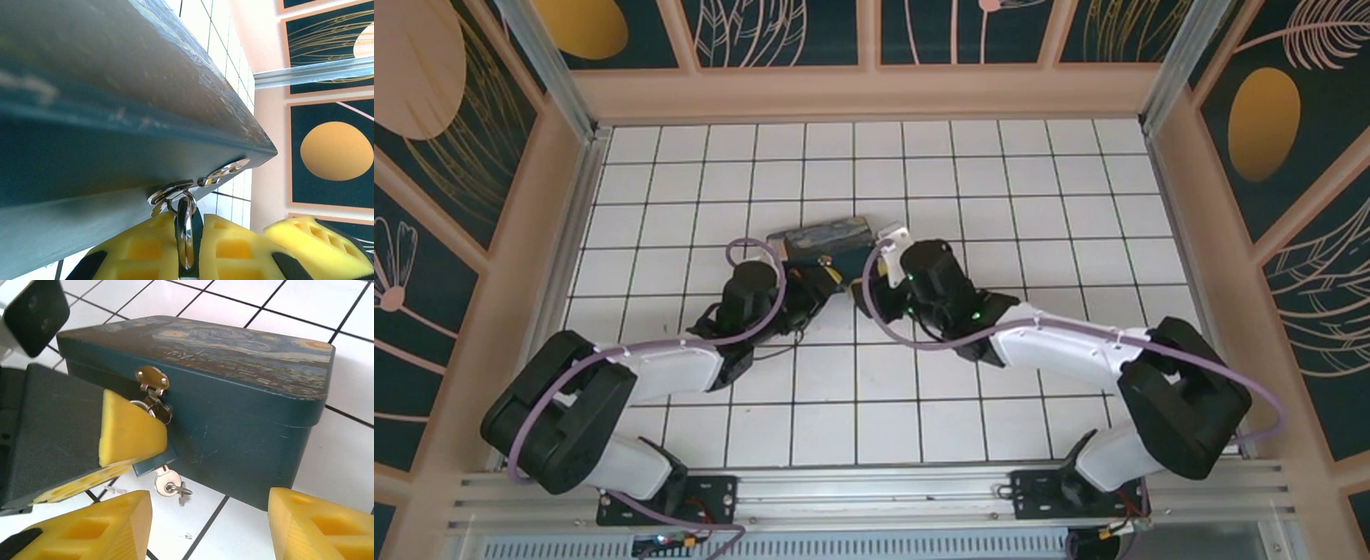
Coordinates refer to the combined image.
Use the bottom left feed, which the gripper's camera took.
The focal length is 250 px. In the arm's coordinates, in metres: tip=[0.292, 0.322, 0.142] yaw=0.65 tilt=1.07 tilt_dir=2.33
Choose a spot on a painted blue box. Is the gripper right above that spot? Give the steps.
Painted blue box: at (255, 400)
Going straight down, the gripper lands at: (242, 543)
Offset right in the picture ≈ 0.023 m
Offset up in the picture ≈ 0.045 m
Picture right, in the arm's axes = (cos(yaw), sin(yaw)) = (cos(0.65), sin(0.65)) = (0.796, 0.605)
Picture up, in the arm's axes = (-sin(yaw), cos(yaw)) = (-0.605, 0.796)
Move = offset right * picture right + offset up * picture up = 0.023 * (0.796, 0.605) + 0.045 * (-0.605, 0.796) = (-0.009, 0.050) m
Target = tip + move = (0.292, 0.322) + (-0.009, 0.050) = (0.283, 0.372) m
Length of the move = sqrt((-0.009)^2 + 0.050^2) = 0.051 m
Lined up (within 0.02 m)? 0.051 >= 0.02, so no
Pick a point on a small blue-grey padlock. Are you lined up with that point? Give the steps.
Small blue-grey padlock: at (156, 463)
Going straight down, the gripper lands at: (242, 543)
Offset right in the picture ≈ -0.031 m
Offset up in the picture ≈ 0.027 m
Picture right, in the arm's axes = (cos(yaw), sin(yaw)) = (cos(0.65), sin(0.65)) = (0.796, 0.605)
Picture up, in the arm's axes = (-sin(yaw), cos(yaw)) = (-0.605, 0.796)
Move = offset right * picture right + offset up * picture up = -0.031 * (0.796, 0.605) + 0.027 * (-0.605, 0.796) = (-0.041, 0.003) m
Target = tip + move = (0.292, 0.322) + (-0.041, 0.003) = (0.251, 0.325) m
Length of the move = sqrt((-0.041)^2 + 0.003^2) = 0.041 m
Lined up (within 0.02 m)? 0.041 >= 0.02, so no
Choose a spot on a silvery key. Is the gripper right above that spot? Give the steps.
Silvery key: at (167, 484)
Going straight down, the gripper lands at: (242, 543)
Offset right in the picture ≈ -0.027 m
Offset up in the picture ≈ 0.018 m
Picture right, in the arm's axes = (cos(yaw), sin(yaw)) = (cos(0.65), sin(0.65)) = (0.796, 0.605)
Picture up, in the arm's axes = (-sin(yaw), cos(yaw)) = (-0.605, 0.796)
Move = offset right * picture right + offset up * picture up = -0.027 * (0.796, 0.605) + 0.018 * (-0.605, 0.796) = (-0.032, -0.002) m
Target = tip + move = (0.292, 0.322) + (-0.032, -0.002) = (0.260, 0.320) m
Length of the move = sqrt((-0.032)^2 + (-0.002)^2) = 0.032 m
Lined up (within 0.02 m)? 0.032 >= 0.02, so no
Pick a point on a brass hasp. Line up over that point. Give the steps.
Brass hasp: at (152, 379)
Going straight down, the gripper lands at: (242, 543)
Offset right in the picture ≈ -0.029 m
Offset up in the picture ≈ 0.066 m
Picture right, in the arm's axes = (cos(yaw), sin(yaw)) = (cos(0.65), sin(0.65)) = (0.796, 0.605)
Picture up, in the arm's axes = (-sin(yaw), cos(yaw)) = (-0.605, 0.796)
Move = offset right * picture right + offset up * picture up = -0.029 * (0.796, 0.605) + 0.066 * (-0.605, 0.796) = (-0.063, 0.035) m
Target = tip + move = (0.292, 0.322) + (-0.063, 0.035) = (0.229, 0.357) m
Length of the move = sqrt((-0.063)^2 + 0.035^2) = 0.072 m
Lined up to begin with (within 0.02 m)? 0.072 >= 0.02, so no
